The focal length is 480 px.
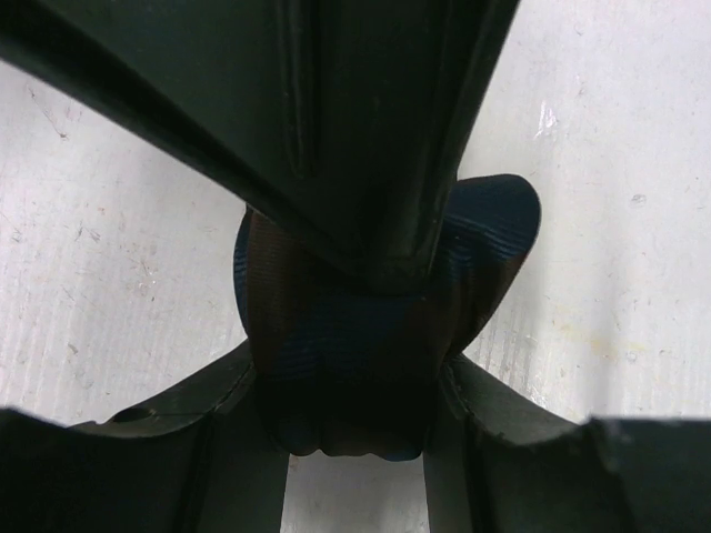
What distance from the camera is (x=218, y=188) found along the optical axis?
162 millimetres

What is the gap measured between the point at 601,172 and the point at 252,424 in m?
0.14

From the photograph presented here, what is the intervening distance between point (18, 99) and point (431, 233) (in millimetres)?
158

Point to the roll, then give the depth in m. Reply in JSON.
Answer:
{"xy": [351, 344], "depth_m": 0.099}

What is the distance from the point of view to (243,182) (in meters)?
0.07

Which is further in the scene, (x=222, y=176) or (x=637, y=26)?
(x=637, y=26)

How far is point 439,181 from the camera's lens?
77mm

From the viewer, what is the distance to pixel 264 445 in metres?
0.10

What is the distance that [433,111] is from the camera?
0.07 m

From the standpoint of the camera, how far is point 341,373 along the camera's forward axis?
0.10 meters

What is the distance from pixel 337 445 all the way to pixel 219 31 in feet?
0.30

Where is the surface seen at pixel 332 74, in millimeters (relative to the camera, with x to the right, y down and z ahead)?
(-3, -25, 63)

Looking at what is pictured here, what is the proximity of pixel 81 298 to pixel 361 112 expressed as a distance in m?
0.13

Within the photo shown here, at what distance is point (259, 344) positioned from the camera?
101 mm

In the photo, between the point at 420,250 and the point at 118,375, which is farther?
the point at 118,375

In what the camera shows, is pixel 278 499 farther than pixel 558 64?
No

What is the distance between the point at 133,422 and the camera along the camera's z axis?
6.8 centimetres

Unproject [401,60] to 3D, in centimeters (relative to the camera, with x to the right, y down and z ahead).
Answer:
(0.6, -2.7, 6.2)
